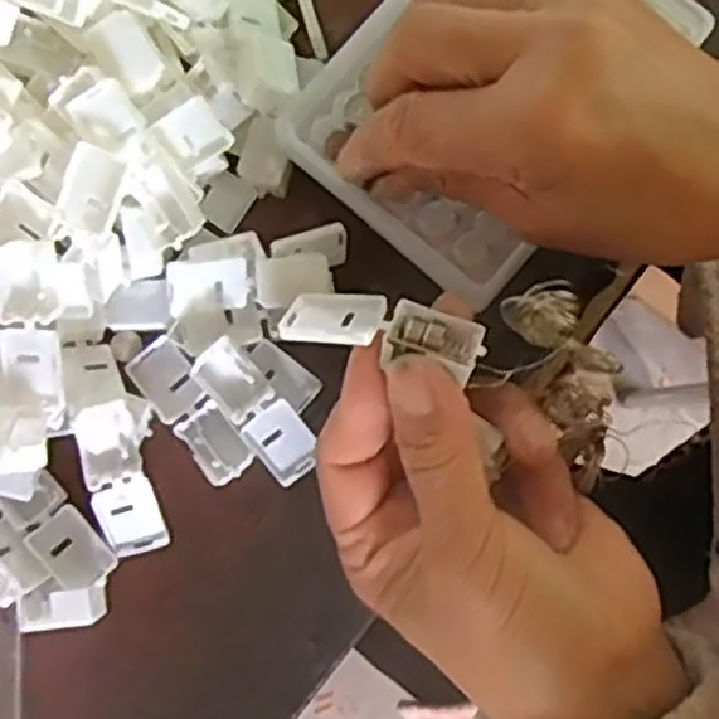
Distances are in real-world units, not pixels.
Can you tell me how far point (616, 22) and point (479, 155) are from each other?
0.05 m

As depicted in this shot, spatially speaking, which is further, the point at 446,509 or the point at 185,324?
the point at 185,324

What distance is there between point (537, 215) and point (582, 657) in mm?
124

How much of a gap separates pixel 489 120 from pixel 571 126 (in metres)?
0.02

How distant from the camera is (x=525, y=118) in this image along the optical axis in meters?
0.23

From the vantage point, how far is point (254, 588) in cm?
31.9

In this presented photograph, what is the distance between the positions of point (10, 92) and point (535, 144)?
175mm

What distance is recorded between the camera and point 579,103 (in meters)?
0.23

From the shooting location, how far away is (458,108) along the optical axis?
0.785 ft

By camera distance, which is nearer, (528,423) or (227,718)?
(528,423)

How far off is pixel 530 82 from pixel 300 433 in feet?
0.48

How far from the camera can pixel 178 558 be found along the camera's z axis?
319 millimetres

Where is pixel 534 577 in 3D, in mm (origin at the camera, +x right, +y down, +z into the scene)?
(47, 59, 244)

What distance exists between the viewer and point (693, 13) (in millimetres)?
306

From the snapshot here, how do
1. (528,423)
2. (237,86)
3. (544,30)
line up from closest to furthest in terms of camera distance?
1. (544,30)
2. (528,423)
3. (237,86)

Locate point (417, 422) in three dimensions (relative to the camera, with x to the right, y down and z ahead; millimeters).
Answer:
(16, 17, 241)

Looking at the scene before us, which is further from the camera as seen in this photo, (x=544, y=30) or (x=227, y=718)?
(x=227, y=718)

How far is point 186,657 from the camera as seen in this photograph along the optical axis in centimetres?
31.8

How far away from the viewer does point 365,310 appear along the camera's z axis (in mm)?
257

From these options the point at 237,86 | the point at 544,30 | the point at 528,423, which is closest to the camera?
the point at 544,30

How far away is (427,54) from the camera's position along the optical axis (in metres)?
0.25

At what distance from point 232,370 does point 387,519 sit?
0.264 feet

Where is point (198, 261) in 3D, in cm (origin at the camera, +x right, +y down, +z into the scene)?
(-5.5, -3.3, 30.7)
